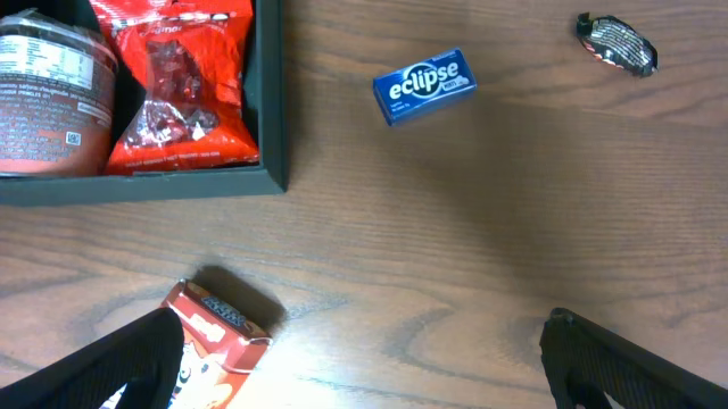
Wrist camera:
Q: Tell me the horizontal and vertical moves to align the end effector with the red snack bag @ x=178, y=40. Give it in millimeters. Answer in a sentence.
A: To face the red snack bag @ x=178, y=40 head-on, the hand should translate 132 millimetres left and 68 millimetres up.
Q: From the fingertips, how far forward (along the gripper axis) is the red snack bag @ x=178, y=40? Give it in millimeters. Answer in a sentence.
A: Depth-wise, along the approach, the red snack bag @ x=178, y=40 lies in front of the fingers by 213 millimetres.
Q: How far is it, along the gripper's heading, from the fingertips to the small dark candy @ x=610, y=39? Give it in millimeters. Answer in a sentence.
A: The approach-axis offset between the TCP and the small dark candy @ x=610, y=39 is 272 millimetres.
Q: You're trying to reach the small dark candy @ x=610, y=39. Move left or right? Answer in a sentence.
A: With respect to the fingers, the small dark candy @ x=610, y=39 is located on the right.
